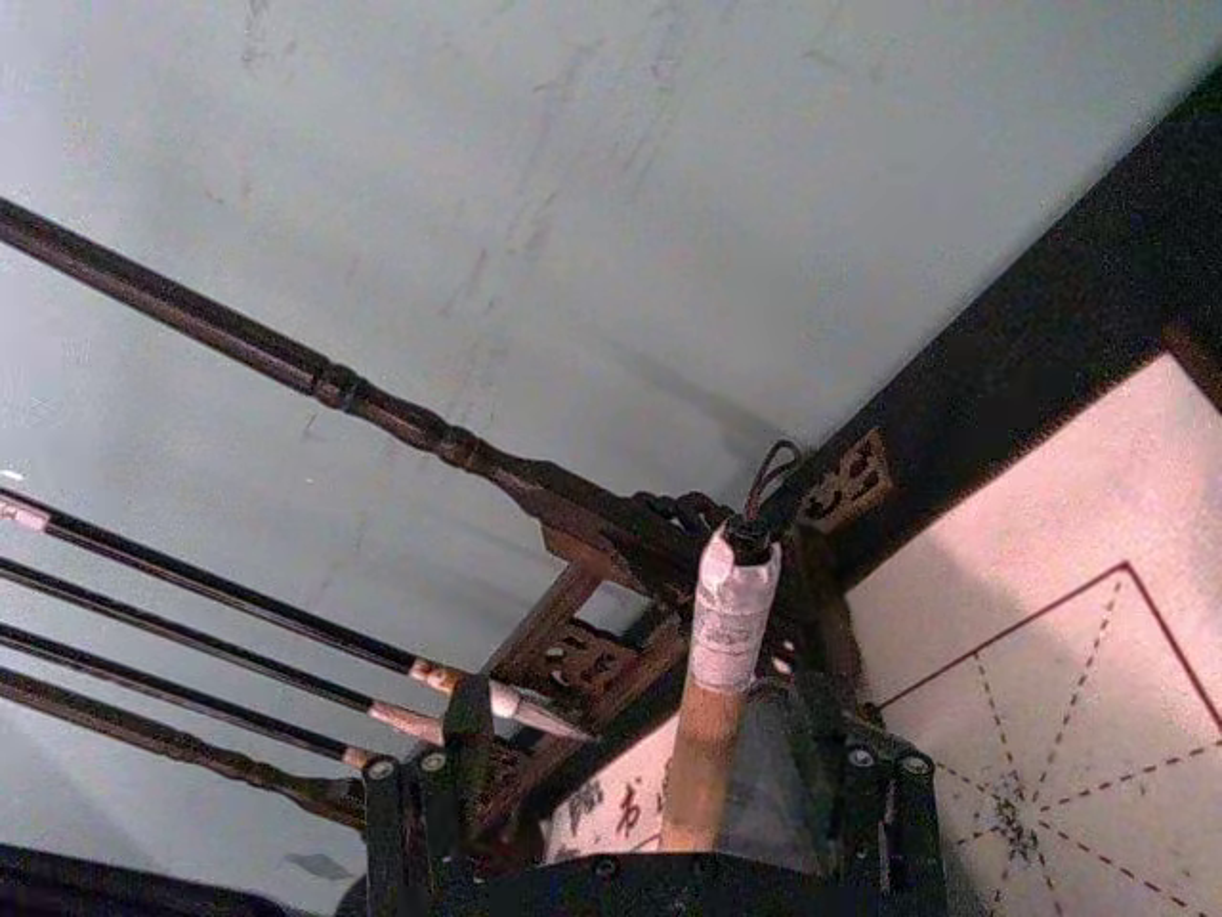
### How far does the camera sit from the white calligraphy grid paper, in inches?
8.2

